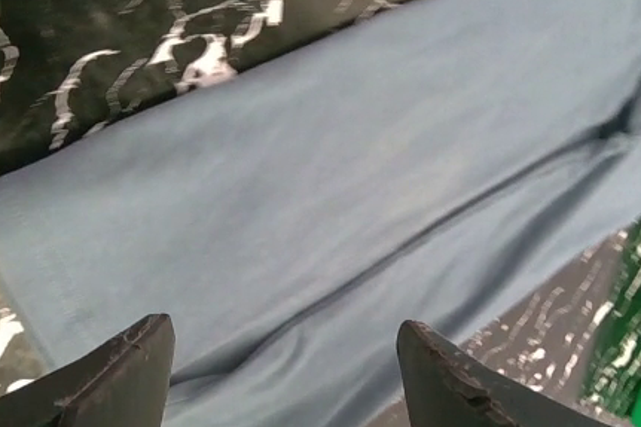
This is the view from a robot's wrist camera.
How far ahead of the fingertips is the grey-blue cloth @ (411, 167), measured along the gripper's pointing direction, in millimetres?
The grey-blue cloth @ (411, 167): 160 millimetres.

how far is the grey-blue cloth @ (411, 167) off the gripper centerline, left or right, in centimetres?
Best guess: 7 centimetres right.

